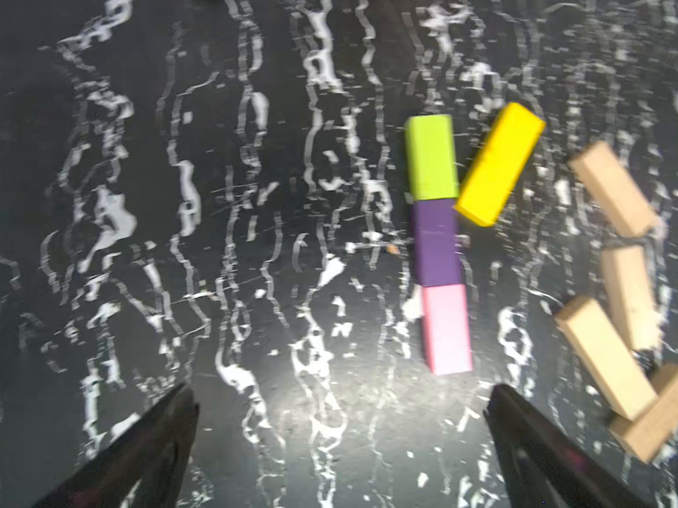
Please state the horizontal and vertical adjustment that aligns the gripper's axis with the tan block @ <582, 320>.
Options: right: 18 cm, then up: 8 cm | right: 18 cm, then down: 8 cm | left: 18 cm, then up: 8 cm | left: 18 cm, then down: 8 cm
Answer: right: 18 cm, then down: 8 cm
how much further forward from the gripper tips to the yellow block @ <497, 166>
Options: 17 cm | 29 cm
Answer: 17 cm
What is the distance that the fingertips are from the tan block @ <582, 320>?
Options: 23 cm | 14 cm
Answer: 23 cm
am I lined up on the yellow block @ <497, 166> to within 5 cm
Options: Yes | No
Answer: No
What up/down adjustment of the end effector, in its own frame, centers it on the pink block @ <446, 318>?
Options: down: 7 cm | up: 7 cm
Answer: down: 7 cm
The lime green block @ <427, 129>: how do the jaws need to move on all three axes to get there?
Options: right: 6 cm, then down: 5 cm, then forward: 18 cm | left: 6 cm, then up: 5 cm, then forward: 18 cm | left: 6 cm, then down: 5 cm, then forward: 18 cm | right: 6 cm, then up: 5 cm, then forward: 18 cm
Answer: right: 6 cm, then up: 5 cm, then forward: 18 cm
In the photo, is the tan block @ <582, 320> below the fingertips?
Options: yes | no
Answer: no
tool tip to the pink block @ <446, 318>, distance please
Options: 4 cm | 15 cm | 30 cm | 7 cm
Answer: 15 cm
